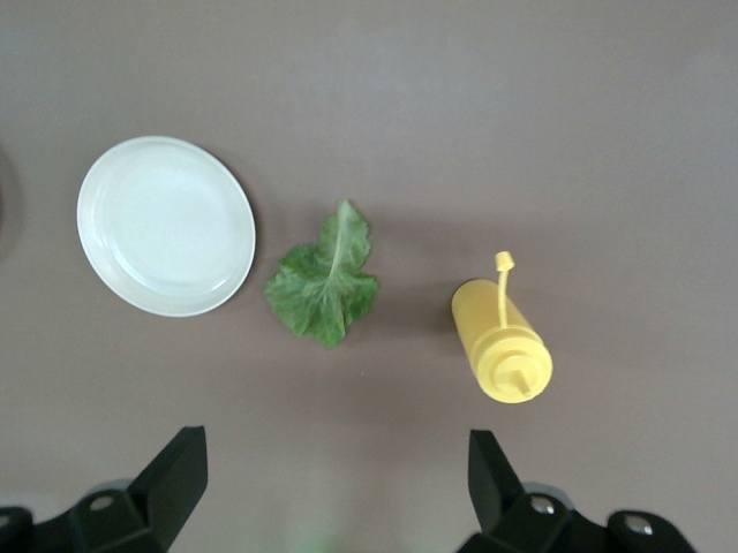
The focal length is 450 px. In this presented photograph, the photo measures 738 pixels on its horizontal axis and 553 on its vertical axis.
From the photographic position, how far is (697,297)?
19.99 inches

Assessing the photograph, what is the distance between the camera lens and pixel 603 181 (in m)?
0.476

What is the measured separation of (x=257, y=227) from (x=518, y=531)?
1.498 feet

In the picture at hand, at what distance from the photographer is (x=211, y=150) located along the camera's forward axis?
484 mm

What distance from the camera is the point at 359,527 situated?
0.623m

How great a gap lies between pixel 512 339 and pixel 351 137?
0.266 metres

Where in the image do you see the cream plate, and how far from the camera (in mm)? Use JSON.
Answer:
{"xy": [166, 224], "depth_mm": 506}

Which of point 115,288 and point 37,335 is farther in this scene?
point 37,335

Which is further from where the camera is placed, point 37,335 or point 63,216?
point 37,335

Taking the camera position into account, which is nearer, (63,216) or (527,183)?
(527,183)

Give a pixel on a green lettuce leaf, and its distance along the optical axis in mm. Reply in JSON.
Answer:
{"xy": [326, 282], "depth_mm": 502}

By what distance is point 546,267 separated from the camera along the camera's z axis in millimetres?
505

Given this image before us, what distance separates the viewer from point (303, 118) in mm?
470

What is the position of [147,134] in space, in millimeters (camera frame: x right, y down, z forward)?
(-245, -157, 482)

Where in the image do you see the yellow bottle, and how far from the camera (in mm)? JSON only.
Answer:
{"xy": [501, 340], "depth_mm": 362}

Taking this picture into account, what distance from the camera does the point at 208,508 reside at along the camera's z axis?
24.57 inches

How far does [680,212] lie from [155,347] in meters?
0.633

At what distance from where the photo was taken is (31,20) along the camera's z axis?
455mm

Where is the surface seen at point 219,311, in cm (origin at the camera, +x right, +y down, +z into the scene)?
(-18.4, 4.0, 53.9)

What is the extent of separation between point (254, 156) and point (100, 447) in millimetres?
452
